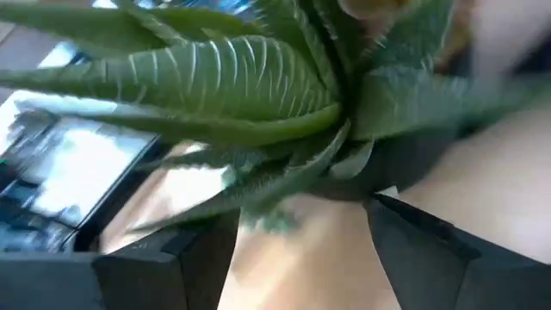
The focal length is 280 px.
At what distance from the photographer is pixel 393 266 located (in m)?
0.09

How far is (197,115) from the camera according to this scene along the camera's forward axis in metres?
0.07

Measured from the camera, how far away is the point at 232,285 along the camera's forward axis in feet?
0.49

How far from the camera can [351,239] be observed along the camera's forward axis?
11.7cm

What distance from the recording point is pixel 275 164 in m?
0.10

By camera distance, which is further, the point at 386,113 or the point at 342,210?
the point at 342,210

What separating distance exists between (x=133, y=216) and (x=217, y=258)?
0.793ft

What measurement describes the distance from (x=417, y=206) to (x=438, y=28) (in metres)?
0.07

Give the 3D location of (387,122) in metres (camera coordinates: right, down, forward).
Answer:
(0.036, -0.012, 0.091)

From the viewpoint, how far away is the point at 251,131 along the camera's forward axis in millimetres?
83

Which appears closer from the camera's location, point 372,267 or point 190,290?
point 190,290

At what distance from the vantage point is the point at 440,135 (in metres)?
0.11

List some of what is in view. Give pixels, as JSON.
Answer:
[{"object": "leaves", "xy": [277, 189]}]

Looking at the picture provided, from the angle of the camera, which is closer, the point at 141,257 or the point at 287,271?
the point at 141,257

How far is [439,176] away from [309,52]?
6.8 cm

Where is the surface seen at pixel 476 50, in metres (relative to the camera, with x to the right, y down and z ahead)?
(0.088, -0.048, 0.122)

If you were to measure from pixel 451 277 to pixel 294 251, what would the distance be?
0.273ft

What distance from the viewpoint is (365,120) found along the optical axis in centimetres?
9.8
